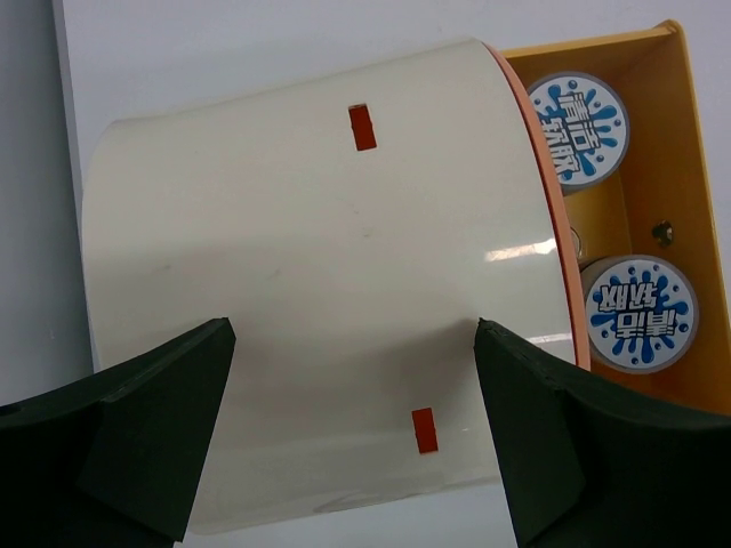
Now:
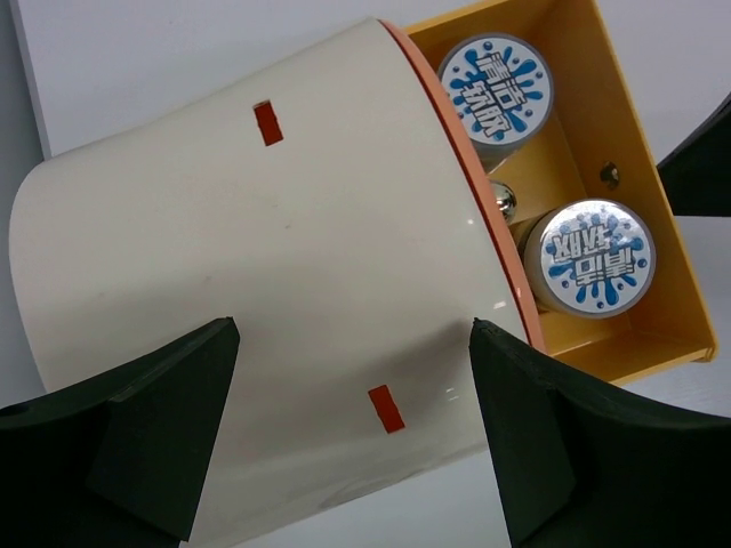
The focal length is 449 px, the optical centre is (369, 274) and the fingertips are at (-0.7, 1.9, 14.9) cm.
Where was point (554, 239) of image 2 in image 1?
[602, 288]
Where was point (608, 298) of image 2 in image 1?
[643, 355]
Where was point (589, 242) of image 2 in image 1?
[636, 297]
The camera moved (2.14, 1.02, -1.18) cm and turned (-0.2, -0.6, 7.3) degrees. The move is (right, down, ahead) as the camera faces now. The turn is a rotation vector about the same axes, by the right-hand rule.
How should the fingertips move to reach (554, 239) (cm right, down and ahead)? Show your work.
Match in image 1: (602, 288)
Lens distortion: small
With the camera's turn undone = (602, 288) rotated by (0.2, 0.6, -7.3) degrees = (608, 256)
Shift in x = 608 - 554 = 54 px
Pixels from centre = 608 - 369 = 239 px
Depth = (focal length * move right - pixels from centre * move ahead) / shift = (449 * 2.14 - 239 * (-1.18)) / 54 = (960.86 - (-282.02)) / 54 = 1242.88 / 54 = 23.0 cm
Right of the camera = (x - centre x) * depth / focal length = (554 - 369) * 23.0 / 449 = 9.5 cm
Down from the camera = (y - centre y) * depth / focal length = (239 - 274) * 23.0 / 449 = -1.8 cm
From the fingertips = (right, down, depth) - fingertips = (9.5, -1.8, 23.0) - (-0.7, 1.9, 14.9) = (10.2, -3.7, 8.1) cm
Between the fingers? no
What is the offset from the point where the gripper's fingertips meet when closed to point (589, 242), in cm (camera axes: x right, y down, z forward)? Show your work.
Match in image 1: (636, 297)
Lens distortion: small
With the camera's turn undone = (636, 297) rotated by (0.2, 0.6, -7.3) degrees = (643, 261)
Shift in x = 643 - 589 = 54 px
Pixels from centre = 643 - 369 = 274 px
Depth = (focal length * move right - pixels from centre * move ahead) / shift = (449 * 2.14 - 274 * (-1.18)) / 54 = (960.86 - (-323.32)) / 54 = 1284.18 / 54 = 23.8 cm
Right of the camera = (x - centre x) * depth / focal length = (589 - 369) * 23.8 / 449 = 11.7 cm
Down from the camera = (y - centre y) * depth / focal length = (242 - 274) * 23.8 / 449 = -1.7 cm
From the fingertips = (right, down, depth) - fingertips = (11.7, -1.7, 23.8) - (-0.7, 1.9, 14.9) = (12.4, -3.6, 8.9) cm
Between the fingers? no
